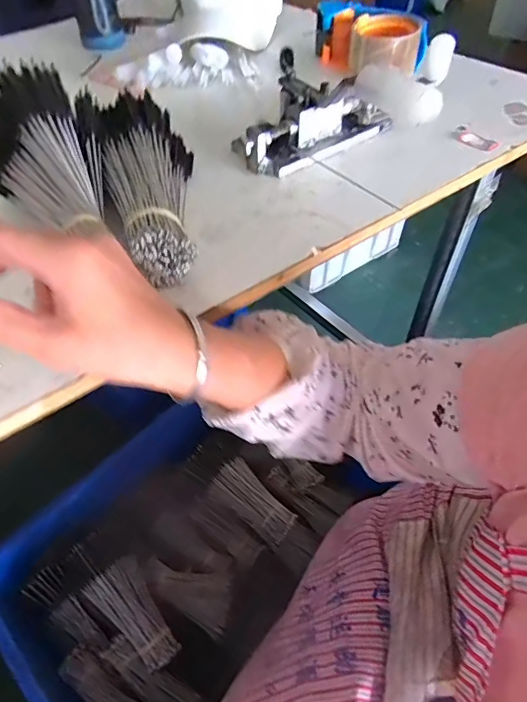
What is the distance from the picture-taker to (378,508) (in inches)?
21.14

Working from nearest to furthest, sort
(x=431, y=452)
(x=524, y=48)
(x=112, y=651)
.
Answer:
1. (x=431, y=452)
2. (x=112, y=651)
3. (x=524, y=48)

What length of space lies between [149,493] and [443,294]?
0.581 metres

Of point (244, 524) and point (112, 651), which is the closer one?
point (112, 651)

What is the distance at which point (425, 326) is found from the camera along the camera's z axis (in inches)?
30.84

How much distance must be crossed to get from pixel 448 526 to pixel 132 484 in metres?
0.473

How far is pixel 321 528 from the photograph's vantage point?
71.3 centimetres

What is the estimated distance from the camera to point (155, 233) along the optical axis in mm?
308

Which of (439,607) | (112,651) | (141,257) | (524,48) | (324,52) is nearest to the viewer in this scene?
(141,257)

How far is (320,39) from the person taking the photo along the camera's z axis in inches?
25.09

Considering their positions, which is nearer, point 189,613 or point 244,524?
point 189,613

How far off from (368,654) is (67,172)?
0.486 m

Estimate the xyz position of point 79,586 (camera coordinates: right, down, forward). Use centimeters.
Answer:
(-26.1, 33.4, 60.1)

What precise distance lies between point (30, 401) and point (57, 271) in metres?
0.110

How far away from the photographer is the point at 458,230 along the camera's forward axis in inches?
25.46

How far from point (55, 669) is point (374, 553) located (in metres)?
0.442

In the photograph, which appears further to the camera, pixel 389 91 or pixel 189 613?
pixel 189 613

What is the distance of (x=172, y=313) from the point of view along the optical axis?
0.823 feet

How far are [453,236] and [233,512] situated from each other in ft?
1.763

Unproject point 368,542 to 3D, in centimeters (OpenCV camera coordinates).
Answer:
(11.8, 21.8, 49.5)

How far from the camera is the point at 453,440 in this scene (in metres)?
0.267

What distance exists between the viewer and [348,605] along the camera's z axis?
433mm

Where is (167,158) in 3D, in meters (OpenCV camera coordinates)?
(-0.088, -0.172, 0.402)
